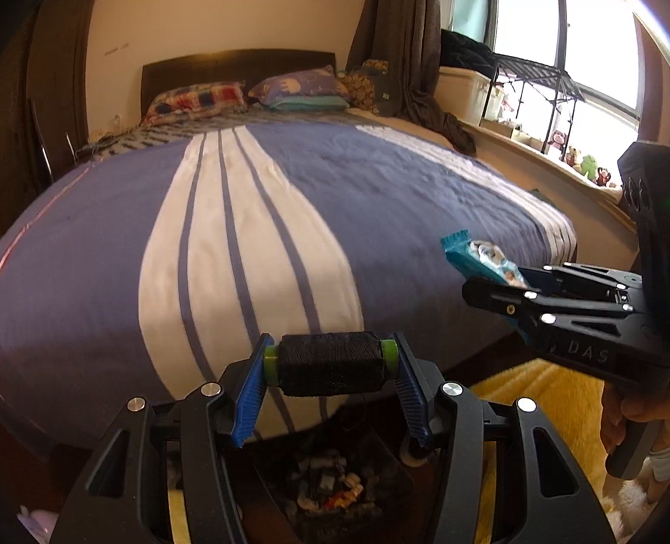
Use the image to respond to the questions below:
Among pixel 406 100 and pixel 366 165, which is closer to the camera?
pixel 366 165

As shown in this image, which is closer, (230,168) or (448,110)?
(230,168)

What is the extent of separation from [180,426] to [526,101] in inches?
80.00

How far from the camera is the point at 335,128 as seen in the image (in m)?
0.905

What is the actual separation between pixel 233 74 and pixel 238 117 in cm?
70.1

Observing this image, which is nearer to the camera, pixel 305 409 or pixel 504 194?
pixel 305 409

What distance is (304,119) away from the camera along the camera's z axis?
109.0cm

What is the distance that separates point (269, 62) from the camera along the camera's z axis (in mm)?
1437

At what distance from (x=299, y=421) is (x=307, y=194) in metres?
0.323

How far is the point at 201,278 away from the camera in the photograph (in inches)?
8.43

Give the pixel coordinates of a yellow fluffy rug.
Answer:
(542, 403)

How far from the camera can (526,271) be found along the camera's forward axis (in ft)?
0.502

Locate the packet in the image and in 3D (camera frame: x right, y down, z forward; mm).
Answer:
(482, 259), at (91, -8, 147)

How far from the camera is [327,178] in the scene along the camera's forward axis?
1.342 feet

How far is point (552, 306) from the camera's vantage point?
0.089m

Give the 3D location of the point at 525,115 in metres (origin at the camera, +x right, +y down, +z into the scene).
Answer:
(1.248, -1.027, 1.162)

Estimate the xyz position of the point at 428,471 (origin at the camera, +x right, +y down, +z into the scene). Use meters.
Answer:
(0.225, 0.477, 0.471)

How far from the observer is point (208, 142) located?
2.141 ft

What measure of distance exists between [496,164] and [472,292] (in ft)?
4.002
